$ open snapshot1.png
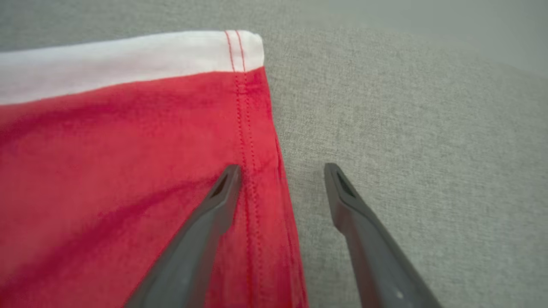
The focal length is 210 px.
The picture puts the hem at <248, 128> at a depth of 11.2 cm.
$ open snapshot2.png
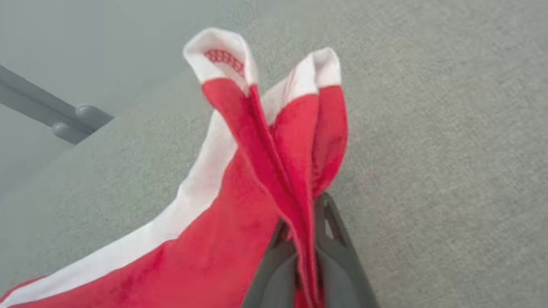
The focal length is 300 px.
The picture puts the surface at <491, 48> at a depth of 19.1 cm.
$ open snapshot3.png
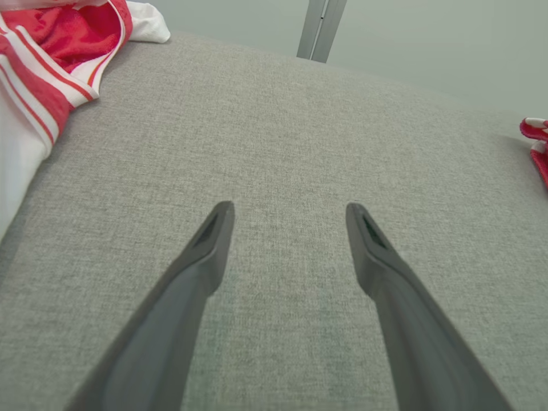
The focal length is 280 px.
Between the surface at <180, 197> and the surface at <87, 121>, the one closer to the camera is the surface at <180, 197>.
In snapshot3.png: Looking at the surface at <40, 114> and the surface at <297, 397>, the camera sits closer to the surface at <297, 397>.
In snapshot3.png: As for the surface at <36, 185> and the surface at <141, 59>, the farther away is the surface at <141, 59>.
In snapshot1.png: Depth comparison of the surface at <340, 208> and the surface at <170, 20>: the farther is the surface at <170, 20>.
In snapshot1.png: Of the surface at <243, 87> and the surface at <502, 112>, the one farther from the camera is the surface at <502, 112>.
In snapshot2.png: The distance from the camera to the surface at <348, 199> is 17.9 cm.
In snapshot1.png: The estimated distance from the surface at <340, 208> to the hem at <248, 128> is 6.0 cm.
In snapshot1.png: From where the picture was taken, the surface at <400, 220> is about 10.6 cm away.
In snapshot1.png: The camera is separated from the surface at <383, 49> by 15.6 cm.
